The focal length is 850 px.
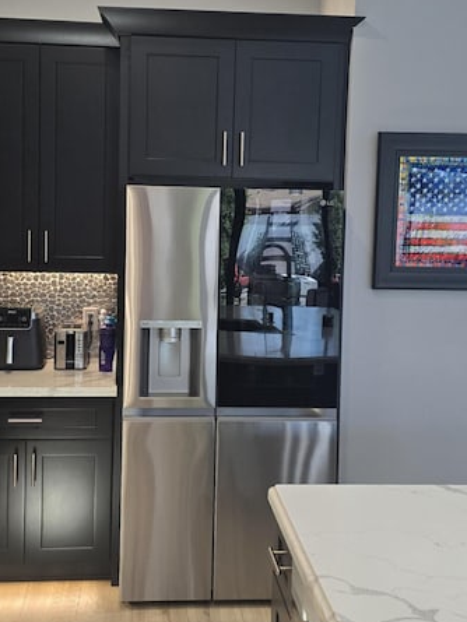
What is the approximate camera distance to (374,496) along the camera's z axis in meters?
2.17

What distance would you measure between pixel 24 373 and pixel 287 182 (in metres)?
1.47

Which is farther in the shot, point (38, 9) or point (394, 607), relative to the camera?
point (38, 9)

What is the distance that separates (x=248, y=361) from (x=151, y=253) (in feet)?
1.94

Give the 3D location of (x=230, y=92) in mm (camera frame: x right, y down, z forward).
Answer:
(-15, -903, 3467)

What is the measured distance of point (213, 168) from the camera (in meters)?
3.50

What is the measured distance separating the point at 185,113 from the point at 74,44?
2.25 feet

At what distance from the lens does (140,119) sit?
3.42 meters

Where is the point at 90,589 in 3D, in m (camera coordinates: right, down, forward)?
(-0.63, 1.21, 3.71)

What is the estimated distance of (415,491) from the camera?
222cm

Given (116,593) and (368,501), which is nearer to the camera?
(368,501)

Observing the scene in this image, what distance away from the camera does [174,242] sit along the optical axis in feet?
11.0

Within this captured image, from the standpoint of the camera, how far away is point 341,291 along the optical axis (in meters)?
3.50

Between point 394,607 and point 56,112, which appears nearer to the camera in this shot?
point 394,607

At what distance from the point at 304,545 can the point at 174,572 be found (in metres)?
1.84

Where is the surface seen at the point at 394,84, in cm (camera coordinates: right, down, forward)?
(67, -95, 352)

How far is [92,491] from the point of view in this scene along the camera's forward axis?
146 inches

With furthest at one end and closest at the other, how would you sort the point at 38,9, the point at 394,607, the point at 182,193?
the point at 38,9 → the point at 182,193 → the point at 394,607

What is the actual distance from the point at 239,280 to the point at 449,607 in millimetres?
1970

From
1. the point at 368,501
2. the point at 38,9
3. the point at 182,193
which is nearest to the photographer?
the point at 368,501

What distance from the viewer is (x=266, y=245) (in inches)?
134

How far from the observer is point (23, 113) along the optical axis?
3.73 m

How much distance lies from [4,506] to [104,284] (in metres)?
1.17
